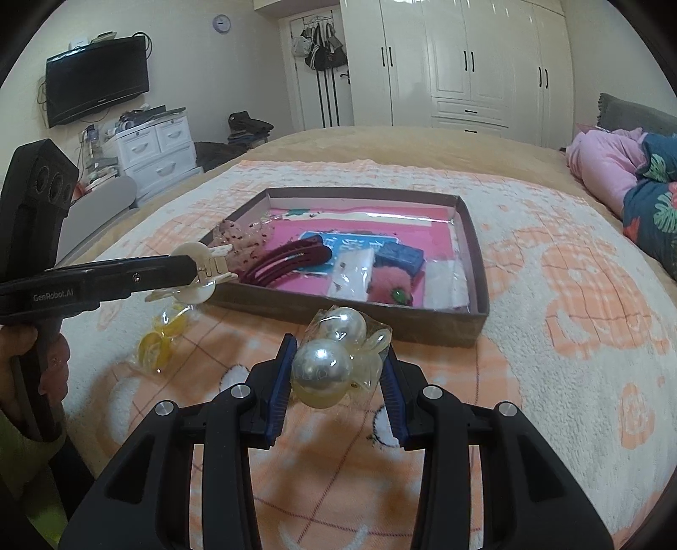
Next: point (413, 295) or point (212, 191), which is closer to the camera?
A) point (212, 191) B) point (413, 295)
B
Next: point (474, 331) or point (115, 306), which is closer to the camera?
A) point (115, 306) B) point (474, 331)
B
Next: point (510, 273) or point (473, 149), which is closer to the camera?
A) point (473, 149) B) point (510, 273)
B
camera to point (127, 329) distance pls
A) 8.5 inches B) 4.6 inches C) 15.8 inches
A
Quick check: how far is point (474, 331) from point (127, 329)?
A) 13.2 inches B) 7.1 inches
A
